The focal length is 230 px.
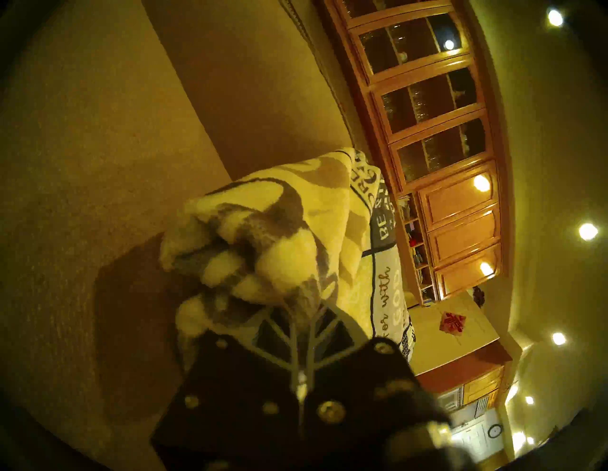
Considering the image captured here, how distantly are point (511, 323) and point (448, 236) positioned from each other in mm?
1690

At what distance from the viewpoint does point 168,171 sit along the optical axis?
0.506 feet

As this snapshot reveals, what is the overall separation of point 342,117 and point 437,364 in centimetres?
277.0

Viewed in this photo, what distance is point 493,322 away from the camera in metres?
2.762

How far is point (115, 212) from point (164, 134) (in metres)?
0.094

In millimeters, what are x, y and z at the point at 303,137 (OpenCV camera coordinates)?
(1, -164, 377)

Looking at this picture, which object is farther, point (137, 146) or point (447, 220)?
point (447, 220)

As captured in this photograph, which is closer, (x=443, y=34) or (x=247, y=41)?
(x=247, y=41)

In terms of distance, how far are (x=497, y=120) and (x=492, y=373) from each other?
127.79 inches

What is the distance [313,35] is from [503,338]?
13.218ft

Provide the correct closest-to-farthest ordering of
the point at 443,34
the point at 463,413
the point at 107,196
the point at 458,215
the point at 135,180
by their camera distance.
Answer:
1. the point at 107,196
2. the point at 135,180
3. the point at 443,34
4. the point at 458,215
5. the point at 463,413

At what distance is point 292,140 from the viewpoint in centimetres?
36.6

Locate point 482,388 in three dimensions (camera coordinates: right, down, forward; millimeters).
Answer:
(2648, 2260, 2823)

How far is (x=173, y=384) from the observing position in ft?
0.312

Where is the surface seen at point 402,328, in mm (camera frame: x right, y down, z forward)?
(272, 254, 613)

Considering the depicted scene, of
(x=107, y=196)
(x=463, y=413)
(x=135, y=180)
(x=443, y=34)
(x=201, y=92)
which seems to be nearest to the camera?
(x=107, y=196)

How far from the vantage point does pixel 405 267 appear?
7.830ft

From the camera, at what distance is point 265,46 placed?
0.317 meters

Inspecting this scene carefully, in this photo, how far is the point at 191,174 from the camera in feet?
0.605

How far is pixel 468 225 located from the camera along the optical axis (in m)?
2.011

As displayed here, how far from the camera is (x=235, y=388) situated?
62mm

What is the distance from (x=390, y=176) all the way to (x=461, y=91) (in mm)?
899

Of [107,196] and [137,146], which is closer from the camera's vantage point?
[107,196]
